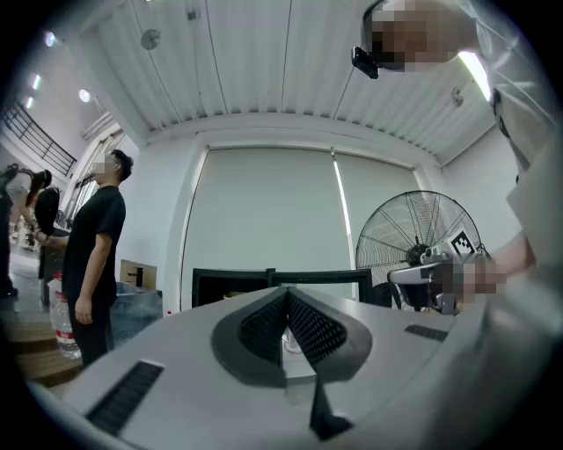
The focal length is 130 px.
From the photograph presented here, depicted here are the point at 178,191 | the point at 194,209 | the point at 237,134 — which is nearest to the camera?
the point at 178,191

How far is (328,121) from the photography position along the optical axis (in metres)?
1.515

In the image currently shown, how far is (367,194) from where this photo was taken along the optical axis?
5.075ft

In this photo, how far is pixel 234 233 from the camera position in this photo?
126.4 centimetres

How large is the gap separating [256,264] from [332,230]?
849 millimetres

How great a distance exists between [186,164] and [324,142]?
1774mm

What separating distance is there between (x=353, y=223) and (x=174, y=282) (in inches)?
77.14

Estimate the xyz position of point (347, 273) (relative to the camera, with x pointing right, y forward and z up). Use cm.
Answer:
(21.3, 40.2, -16.6)

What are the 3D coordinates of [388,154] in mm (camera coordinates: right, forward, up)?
(1748, 1716, 1164)

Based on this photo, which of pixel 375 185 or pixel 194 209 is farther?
pixel 375 185

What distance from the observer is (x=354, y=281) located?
39.5 centimetres

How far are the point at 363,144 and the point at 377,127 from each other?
411mm

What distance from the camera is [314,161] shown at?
1616mm

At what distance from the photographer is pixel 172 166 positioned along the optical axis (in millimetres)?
1217

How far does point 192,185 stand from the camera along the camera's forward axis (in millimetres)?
1332

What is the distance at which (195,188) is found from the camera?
1.380m

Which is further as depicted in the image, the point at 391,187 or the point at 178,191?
the point at 391,187

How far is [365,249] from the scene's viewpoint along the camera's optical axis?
2.478ft

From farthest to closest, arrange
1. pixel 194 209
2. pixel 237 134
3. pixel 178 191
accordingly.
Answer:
pixel 237 134 → pixel 194 209 → pixel 178 191

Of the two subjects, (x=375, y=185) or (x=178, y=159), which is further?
(x=375, y=185)

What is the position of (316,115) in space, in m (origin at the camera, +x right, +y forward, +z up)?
(0.452, 1.491, 1.487)

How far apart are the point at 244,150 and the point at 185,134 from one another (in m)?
0.922

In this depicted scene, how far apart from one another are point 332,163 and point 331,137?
39.9 centimetres
